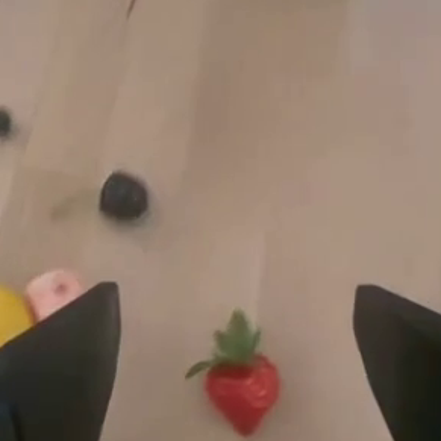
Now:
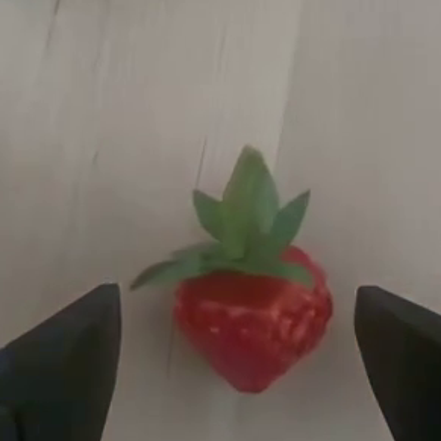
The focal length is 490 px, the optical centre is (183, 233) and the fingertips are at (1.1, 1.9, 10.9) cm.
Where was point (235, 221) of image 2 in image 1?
[231, 342]
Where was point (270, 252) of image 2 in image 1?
[248, 355]
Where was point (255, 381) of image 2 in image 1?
[244, 421]
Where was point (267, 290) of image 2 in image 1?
[247, 373]
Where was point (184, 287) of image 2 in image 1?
[209, 374]
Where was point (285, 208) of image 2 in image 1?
[253, 336]
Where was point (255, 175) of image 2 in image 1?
[240, 321]
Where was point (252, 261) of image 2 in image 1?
[239, 360]
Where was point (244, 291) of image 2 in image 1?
[236, 374]
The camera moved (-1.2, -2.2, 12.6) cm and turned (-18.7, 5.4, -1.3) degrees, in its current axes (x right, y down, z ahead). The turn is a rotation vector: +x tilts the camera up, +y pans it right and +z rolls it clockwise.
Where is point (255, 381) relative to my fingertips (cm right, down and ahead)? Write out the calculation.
Match in image 1: (244, 421)
Lens distortion: small
With the camera's turn undone = (244, 421) rotated by (18.7, -5.4, 1.3) degrees = (192, 253)
Parallax in y = 253 - 381 = -128 px
Pixels from centre = 253 - 233 = 20 px
Depth = (focal length * move down - pixels from centre * move ahead) / parallax = (490 * (-2.2) - 20 * 12.6) / (-128) = (-1078 - 252) / (-128) = -1330 / (-128) = 10.4 cm
Right of the camera = (x - centre x) * depth / focal length = (255 - 183) * 10.4 / 490 = 1.5 cm
Down from the camera = (y - centre y) * depth / focal length = (381 - 233) * 10.4 / 490 = 3.1 cm
Offset = (right, down, depth) - fingertips = (1.5, 3.1, 10.4) - (1.1, 1.9, 10.9) = (0.4, 1.2, -0.5) cm
Between the fingers? maybe
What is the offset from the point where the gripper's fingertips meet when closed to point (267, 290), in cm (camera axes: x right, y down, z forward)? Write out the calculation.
Match in image 1: (247, 373)
Lens distortion: small
With the camera's turn undone = (247, 373) rotated by (18.7, -5.4, 1.3) degrees = (197, 210)
Parallax in y = 210 - 290 = -80 px
Pixels from centre = 210 - 233 = -23 px
Depth = (focal length * move down - pixels from centre * move ahead) / parallax = (490 * (-2.2) - (-23) * 12.6) / (-80) = (-1078 - (-289.8)) / (-80) = -788.2 / (-80) = 9.9 cm
Right of the camera = (x - centre x) * depth / focal length = (267 - 183) * 9.9 / 490 = 1.7 cm
Down from the camera = (y - centre y) * depth / focal length = (290 - 233) * 9.9 / 490 = 1.2 cm
Offset = (right, down, depth) - fingertips = (1.7, 1.2, 9.9) - (1.1, 1.9, 10.9) = (0.6, -0.7, -1.0) cm
Between the fingers? maybe
